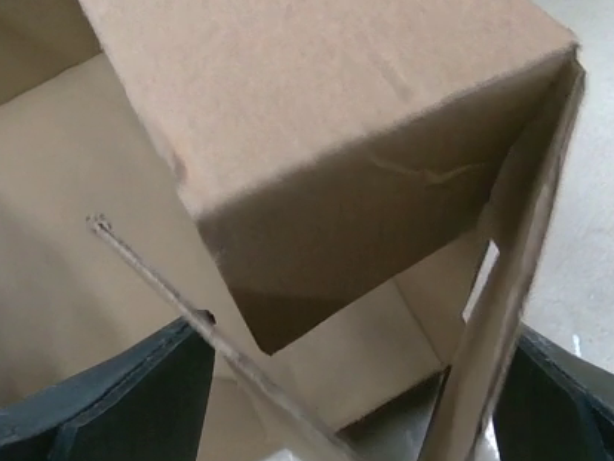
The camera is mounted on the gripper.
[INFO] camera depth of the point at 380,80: 8.1 cm
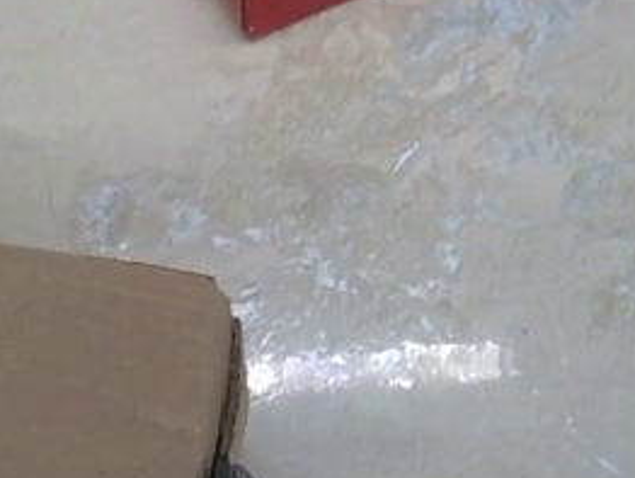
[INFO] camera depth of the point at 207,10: 37.2 cm
